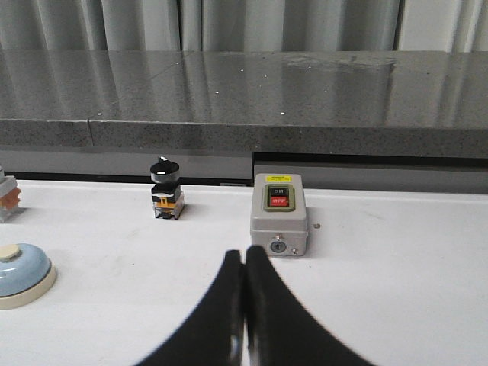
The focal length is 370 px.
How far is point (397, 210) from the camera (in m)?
0.478
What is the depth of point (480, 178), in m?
0.500
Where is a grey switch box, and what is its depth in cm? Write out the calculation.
Pixel: (278, 211)
Edges: (251, 215), (306, 215)
Size in the image = 306 - 251 = 55 px
True size: about 5.6 cm
Depth = focal length * true size / size in the image = 370 * 5.6 / 55 = 37.7 cm
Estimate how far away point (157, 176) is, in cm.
44.0
